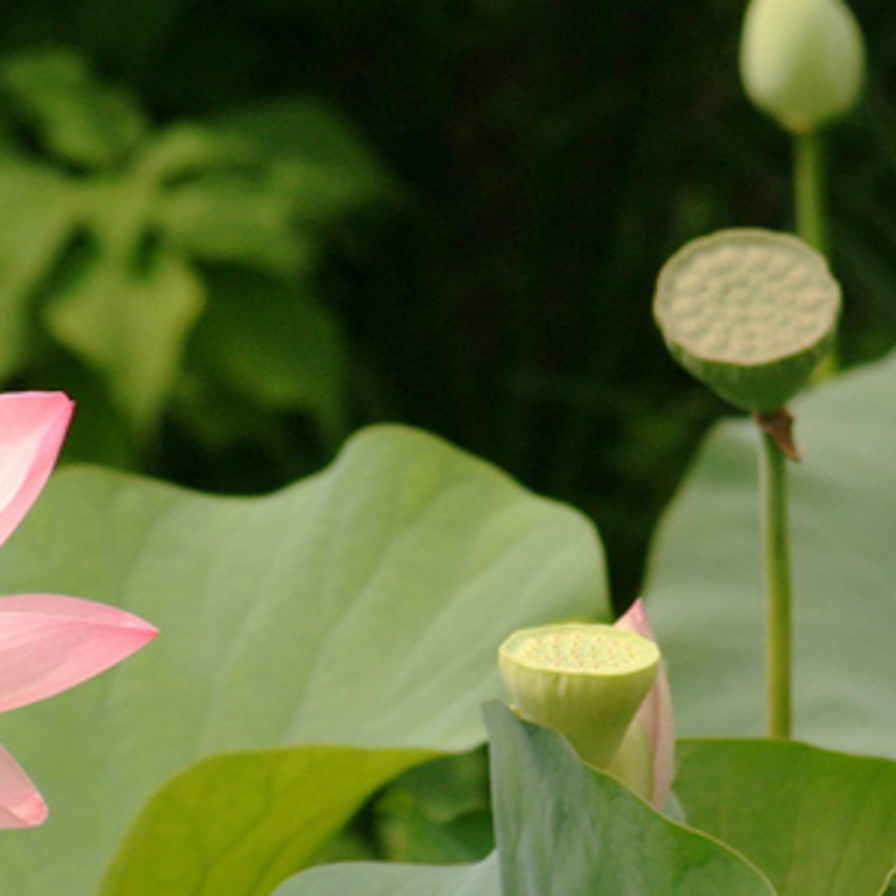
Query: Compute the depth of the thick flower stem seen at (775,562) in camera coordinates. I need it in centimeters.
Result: 89.5
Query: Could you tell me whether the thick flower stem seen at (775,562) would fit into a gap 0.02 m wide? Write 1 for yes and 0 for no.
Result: 1
